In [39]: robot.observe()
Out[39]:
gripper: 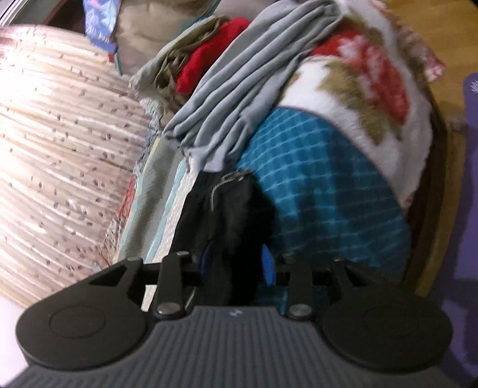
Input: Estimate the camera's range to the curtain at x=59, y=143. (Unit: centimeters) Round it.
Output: 117
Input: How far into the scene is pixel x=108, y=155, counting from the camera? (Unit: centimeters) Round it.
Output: 136
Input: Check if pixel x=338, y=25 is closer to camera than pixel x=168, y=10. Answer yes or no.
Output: Yes.
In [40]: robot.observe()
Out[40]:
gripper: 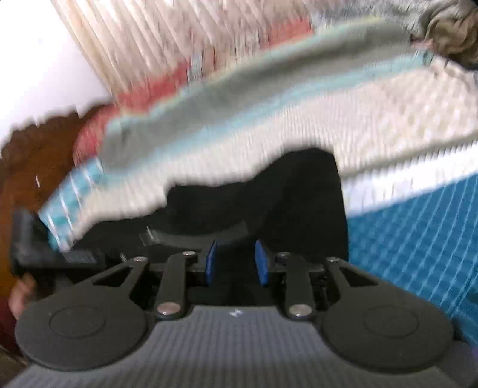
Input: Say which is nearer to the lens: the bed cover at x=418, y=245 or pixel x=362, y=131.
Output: bed cover at x=418, y=245
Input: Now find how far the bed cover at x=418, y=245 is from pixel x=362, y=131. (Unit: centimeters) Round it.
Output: 19
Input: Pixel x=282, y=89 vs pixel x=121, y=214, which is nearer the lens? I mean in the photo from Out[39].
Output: pixel x=282, y=89
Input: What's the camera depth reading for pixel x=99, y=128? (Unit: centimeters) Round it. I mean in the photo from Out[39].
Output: 129
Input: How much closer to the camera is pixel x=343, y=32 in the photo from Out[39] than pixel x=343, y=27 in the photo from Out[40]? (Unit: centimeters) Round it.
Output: 30
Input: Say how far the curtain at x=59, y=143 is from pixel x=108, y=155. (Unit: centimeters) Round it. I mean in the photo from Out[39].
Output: 40
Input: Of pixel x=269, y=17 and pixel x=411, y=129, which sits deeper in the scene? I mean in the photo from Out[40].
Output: pixel x=269, y=17
